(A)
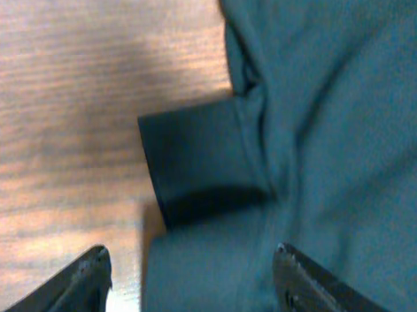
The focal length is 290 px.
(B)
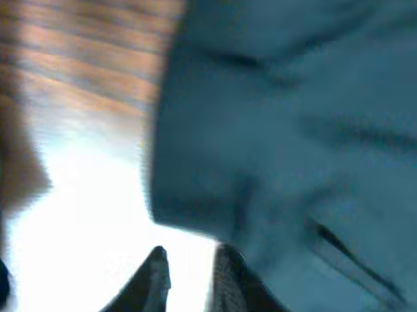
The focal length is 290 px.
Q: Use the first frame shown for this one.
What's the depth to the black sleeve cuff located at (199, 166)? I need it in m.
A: 0.190 metres.
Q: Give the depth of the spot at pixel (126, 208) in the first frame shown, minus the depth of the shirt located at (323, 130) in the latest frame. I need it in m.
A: -0.046 metres.
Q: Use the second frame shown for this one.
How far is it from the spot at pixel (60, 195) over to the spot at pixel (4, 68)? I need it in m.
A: 0.079 metres.
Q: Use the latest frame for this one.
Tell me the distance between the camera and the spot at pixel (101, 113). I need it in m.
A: 0.172 metres.
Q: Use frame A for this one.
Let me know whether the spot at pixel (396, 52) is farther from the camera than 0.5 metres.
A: No.
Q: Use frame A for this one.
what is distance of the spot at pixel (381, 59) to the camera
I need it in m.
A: 0.230 metres.
